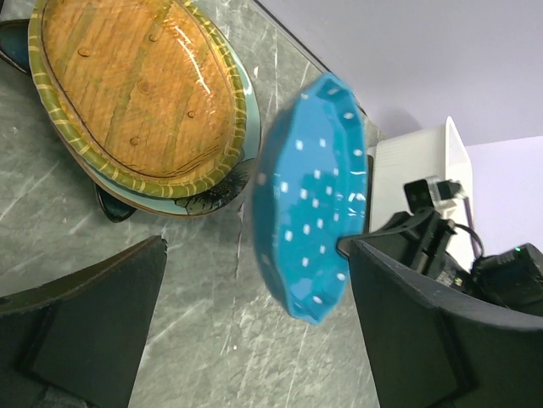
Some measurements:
the teal plate at x=314, y=195 depth: 283 mm.
estimated 3D distance, the orange plate at x=140, y=93 to the teal plate at x=314, y=195: 161 mm.
point x=100, y=319 depth: 93 mm.
point x=511, y=69 distance from point x=310, y=205: 551 mm.
point x=511, y=69 depth estimate: 582 mm.
the orange plate at x=140, y=93 z distance from camera: 258 mm.
